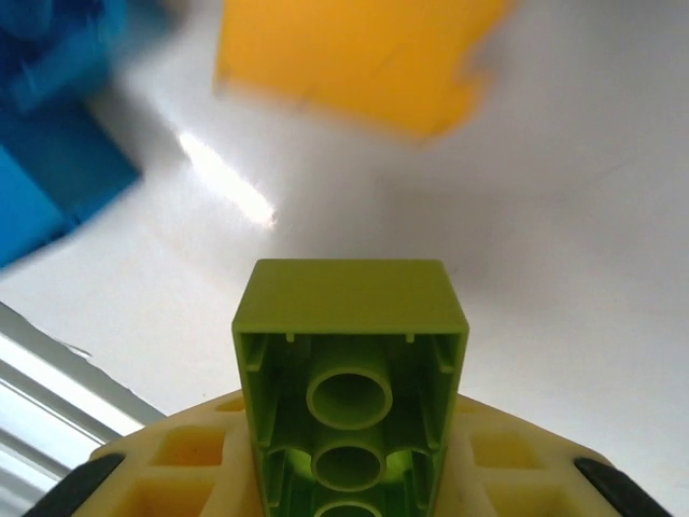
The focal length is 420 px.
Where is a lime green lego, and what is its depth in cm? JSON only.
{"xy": [350, 345], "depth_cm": 6.1}
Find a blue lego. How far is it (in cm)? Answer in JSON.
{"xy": [62, 169], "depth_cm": 8.4}
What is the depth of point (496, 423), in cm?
7.4
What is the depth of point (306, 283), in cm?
6.3
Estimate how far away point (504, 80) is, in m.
0.094
